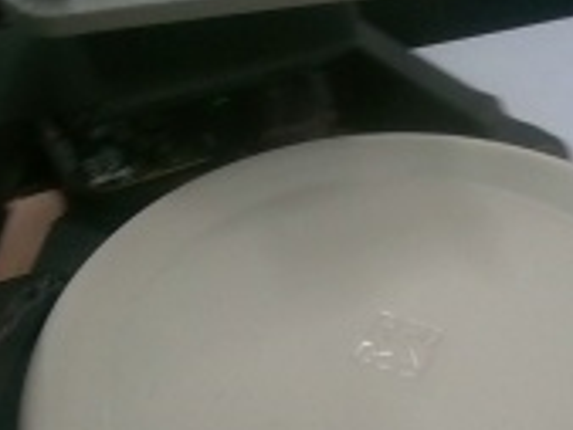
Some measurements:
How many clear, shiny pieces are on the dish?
Just one
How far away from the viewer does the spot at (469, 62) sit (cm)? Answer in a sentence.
It's about 47.9 cm away.
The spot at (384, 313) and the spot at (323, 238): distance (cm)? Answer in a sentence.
I'd say 1.3 cm.
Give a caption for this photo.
A blurry close-up of a pale round dish with a small clear, shiny piece on it.
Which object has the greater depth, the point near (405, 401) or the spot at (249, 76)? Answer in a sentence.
My answer is the spot at (249, 76).
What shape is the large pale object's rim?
Round and curved
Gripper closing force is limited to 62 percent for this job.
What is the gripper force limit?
The gripper closing force is limited to 62 percent.
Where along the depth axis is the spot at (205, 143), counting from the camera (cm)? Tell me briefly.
Close to 13.7 cm.
